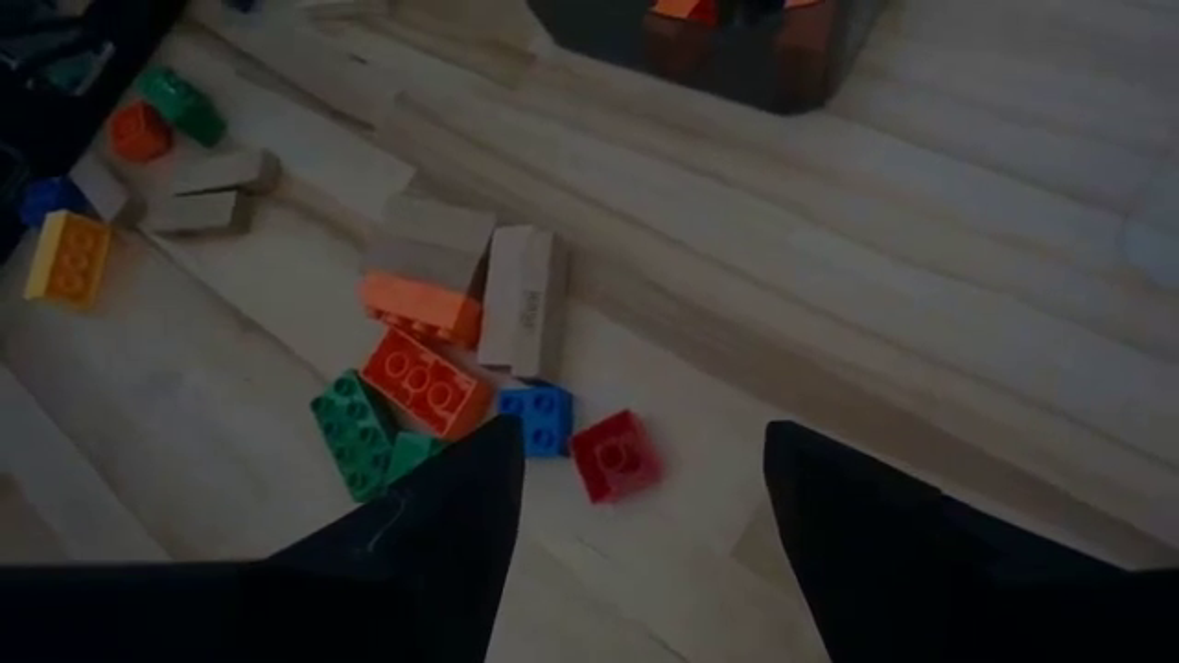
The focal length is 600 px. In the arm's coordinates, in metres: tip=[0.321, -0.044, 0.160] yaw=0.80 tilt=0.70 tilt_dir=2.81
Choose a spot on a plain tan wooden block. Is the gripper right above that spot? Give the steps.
Plain tan wooden block: pixel (210, 212)
Where the gripper would land: (749, 470)
Gap right in the picture ~ -0.336 m
Gap up in the picture ~ 0.168 m
Picture right, in the arm's axes = (cos(yaw), sin(yaw)) = (cos(0.80), sin(0.80)) = (0.697, 0.717)
Picture up, in the arm's axes = (-sin(yaw), cos(yaw)) = (-0.717, 0.697)
Move = gap right * picture right + gap up * picture up = -0.336 * (0.697, 0.717) + 0.168 * (-0.717, 0.697) = (-0.355, -0.124) m
Target = tip + move = (0.321, -0.044) + (-0.355, -0.124) = (-0.034, -0.168) m
Length of the move = sqrt((-0.355)**2 + (-0.124)**2) = 0.376 m
Lined up (within 0.02 m)? 0.376 >= 0.02, so no
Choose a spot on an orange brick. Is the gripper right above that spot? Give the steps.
Orange brick: pixel (419, 306)
Where the gripper would land: (749, 470)
Gap right in the picture ~ -0.156 m
Gap up in the picture ~ 0.081 m
Picture right, in the arm's axes = (cos(yaw), sin(yaw)) = (cos(0.80), sin(0.80)) = (0.697, 0.717)
Picture up, in the arm's axes = (-sin(yaw), cos(yaw)) = (-0.717, 0.697)
Move = gap right * picture right + gap up * picture up = -0.156 * (0.697, 0.717) + 0.081 * (-0.717, 0.697) = (-0.167, -0.055) m
Target = tip + move = (0.321, -0.044) + (-0.167, -0.055) = (0.154, -0.099) m
Length of the move = sqrt((-0.167)**2 + (-0.055)**2) = 0.176 m
Lined up (within 0.02 m)? 0.176 >= 0.02, so no
